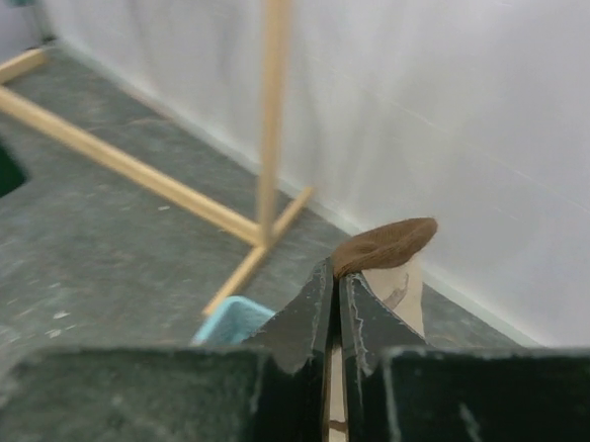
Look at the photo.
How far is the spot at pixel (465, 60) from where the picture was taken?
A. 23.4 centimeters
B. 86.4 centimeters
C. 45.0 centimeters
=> C
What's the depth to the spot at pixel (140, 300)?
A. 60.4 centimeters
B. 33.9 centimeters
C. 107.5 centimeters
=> A
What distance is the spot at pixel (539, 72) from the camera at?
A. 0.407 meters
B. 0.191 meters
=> A
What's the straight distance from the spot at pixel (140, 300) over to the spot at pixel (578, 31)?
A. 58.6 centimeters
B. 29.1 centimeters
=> A
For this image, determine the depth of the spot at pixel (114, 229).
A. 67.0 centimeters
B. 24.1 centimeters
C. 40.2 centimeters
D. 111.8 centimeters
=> A
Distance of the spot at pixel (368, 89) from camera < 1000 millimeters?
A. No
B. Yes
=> B
